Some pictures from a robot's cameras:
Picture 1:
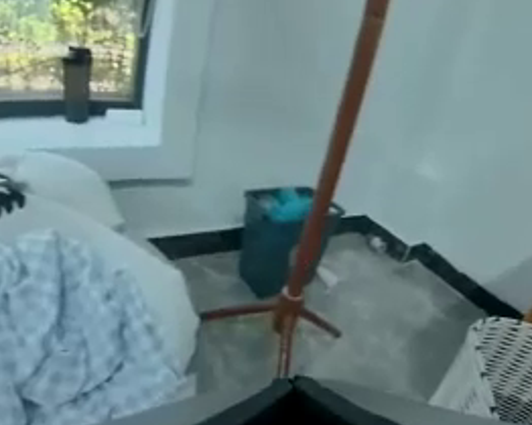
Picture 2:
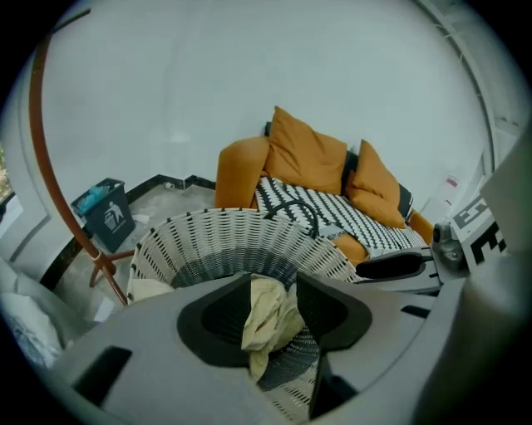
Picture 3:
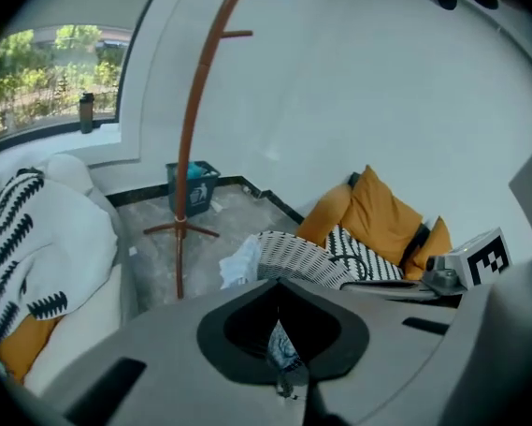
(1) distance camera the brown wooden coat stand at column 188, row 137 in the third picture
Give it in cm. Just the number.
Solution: 32.6
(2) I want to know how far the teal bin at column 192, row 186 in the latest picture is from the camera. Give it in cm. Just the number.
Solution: 68.6
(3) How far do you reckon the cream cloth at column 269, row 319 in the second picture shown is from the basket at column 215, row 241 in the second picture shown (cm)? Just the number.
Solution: 21.8
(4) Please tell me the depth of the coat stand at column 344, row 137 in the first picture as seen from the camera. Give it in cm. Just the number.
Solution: 44.0
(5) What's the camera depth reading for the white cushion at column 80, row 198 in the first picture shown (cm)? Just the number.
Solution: 48.3
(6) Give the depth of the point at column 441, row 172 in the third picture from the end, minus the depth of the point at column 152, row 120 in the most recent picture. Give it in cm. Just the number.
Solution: 62.1
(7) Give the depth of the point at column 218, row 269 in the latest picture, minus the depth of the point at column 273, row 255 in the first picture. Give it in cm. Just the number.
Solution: -16.1
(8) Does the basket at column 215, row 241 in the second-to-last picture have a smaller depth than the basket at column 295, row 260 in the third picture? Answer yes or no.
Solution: yes
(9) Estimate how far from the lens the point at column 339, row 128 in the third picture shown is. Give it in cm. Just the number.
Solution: 81.0
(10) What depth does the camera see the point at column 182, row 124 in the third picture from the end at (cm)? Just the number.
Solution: 75.9
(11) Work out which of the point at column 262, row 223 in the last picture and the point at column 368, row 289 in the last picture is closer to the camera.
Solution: point at column 368, row 289 in the last picture
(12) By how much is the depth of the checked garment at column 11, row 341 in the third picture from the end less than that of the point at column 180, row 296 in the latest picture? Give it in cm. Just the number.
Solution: 22.8
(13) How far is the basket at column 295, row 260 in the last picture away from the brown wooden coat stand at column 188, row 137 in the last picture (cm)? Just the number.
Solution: 49.4
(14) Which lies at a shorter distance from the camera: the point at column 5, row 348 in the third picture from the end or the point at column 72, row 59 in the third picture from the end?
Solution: point at column 5, row 348 in the third picture from the end
